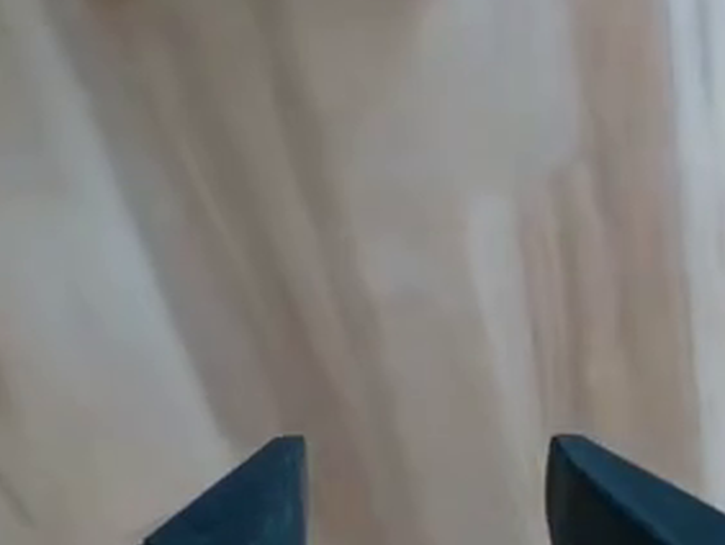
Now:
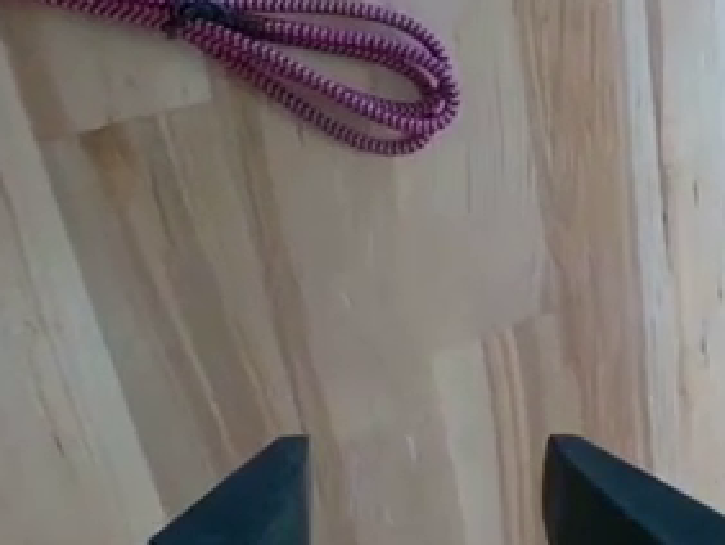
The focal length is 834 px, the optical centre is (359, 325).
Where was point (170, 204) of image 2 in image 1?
[183, 48]
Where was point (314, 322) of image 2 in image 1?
[340, 175]
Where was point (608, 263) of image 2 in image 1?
[643, 106]
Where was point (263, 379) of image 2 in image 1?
[290, 236]
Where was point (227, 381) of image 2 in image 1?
[253, 240]
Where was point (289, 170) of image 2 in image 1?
[306, 9]
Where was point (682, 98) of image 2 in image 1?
out of view
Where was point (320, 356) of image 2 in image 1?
[347, 211]
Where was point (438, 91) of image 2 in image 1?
out of view
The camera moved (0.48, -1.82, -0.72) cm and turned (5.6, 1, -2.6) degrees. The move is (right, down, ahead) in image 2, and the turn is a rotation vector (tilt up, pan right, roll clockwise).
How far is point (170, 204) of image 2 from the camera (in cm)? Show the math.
In image 1: (183, 48)
Lens distortion: small
Corrected for the turn = (183, 48) rotated by (-5.6, -1, 2.6) degrees = (183, 127)
Shift in y = 127 - 204 = -77 px
Pixels from centre = 127 - 325 = -198 px
Depth = (focal length × move down - pixels from centre × move ahead) / shift = (834 × (-1.82) - (-198) × (-0.72)) / (-77) = (-1517.88 - 142.56) / (-77) = -1660.44 / (-77) = 21.6 cm
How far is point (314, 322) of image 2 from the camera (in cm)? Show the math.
In image 1: (340, 175)
Lens distortion: small
Corrected for the turn = (340, 175) rotated by (-5.6, -1, 2.6) degrees = (331, 257)
Shift in y = 257 - 322 = -65 px
Pixels from centre = 257 - 325 = -68 px
Depth = (focal length × move down - pixels from centre × move ahead) / shift = (834 × (-1.82) - (-68) × (-0.72)) / (-65) = (-1517.88 - 48.96) / (-65) = -1566.84 / (-65) = 24.1 cm
